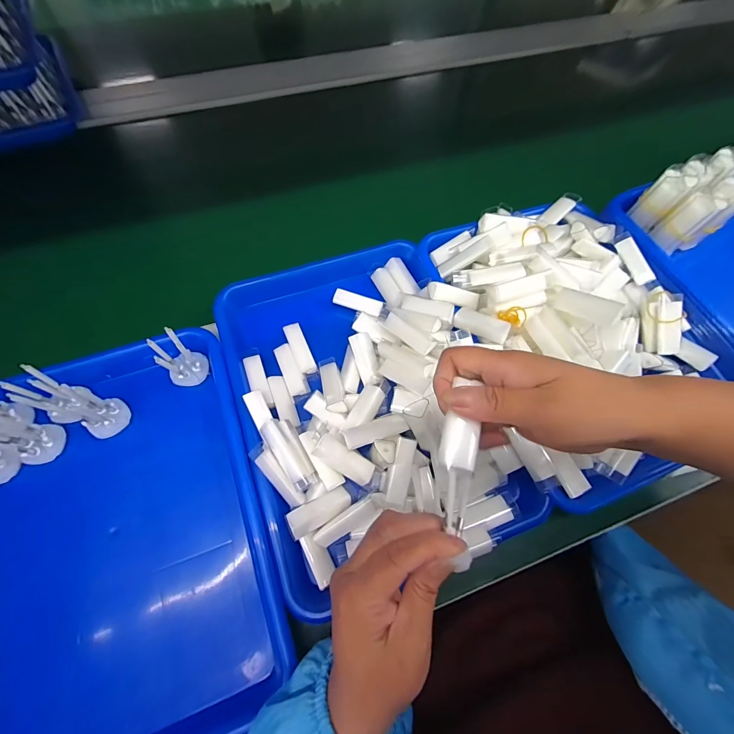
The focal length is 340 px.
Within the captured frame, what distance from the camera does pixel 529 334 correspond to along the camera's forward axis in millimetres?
329

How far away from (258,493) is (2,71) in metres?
0.614

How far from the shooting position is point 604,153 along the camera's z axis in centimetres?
171.6

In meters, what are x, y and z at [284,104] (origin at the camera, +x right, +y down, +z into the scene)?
(-0.155, -0.491, 0.640)

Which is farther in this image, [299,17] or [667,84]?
[667,84]

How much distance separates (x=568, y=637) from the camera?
0.948 feet

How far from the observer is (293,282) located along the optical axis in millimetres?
408

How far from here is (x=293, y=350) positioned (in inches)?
14.27

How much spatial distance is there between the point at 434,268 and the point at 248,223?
1.611ft

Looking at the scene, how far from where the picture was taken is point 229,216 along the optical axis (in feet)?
2.263

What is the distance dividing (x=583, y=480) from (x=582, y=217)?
31.9 cm

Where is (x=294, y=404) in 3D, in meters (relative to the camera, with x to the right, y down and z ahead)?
(-0.074, 0.038, 0.349)

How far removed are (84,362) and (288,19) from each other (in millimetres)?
1527

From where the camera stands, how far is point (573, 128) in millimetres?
1774

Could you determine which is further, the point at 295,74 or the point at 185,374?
the point at 295,74

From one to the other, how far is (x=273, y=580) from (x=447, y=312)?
283 millimetres

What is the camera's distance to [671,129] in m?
1.493

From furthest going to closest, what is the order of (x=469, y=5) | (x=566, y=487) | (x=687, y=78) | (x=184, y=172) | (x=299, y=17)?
(x=687, y=78)
(x=299, y=17)
(x=469, y=5)
(x=184, y=172)
(x=566, y=487)

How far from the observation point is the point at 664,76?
4.790 feet

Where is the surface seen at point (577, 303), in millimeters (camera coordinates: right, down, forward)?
(194, -59, 316)

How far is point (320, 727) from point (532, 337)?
12.94 inches

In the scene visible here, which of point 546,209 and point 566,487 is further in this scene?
point 546,209

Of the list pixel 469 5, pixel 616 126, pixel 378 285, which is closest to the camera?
pixel 378 285
